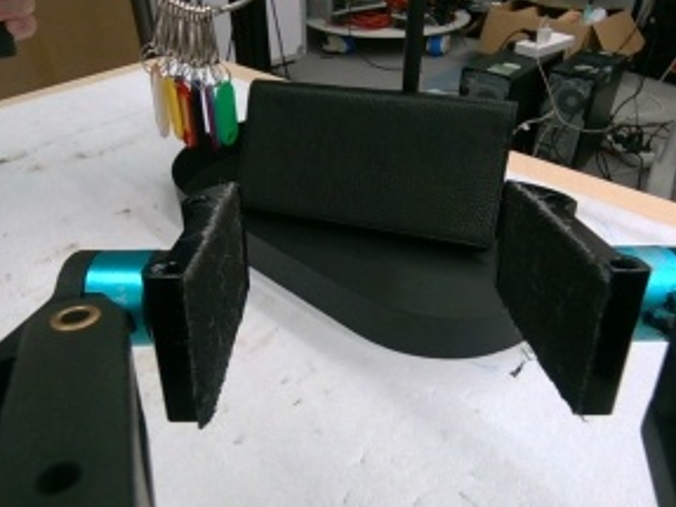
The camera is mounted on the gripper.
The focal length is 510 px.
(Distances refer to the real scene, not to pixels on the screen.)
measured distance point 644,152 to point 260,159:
181.5 cm
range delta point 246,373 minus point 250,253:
-6.0 cm
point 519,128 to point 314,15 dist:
174.3 cm
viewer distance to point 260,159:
36.8 cm
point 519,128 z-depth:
162.5 cm
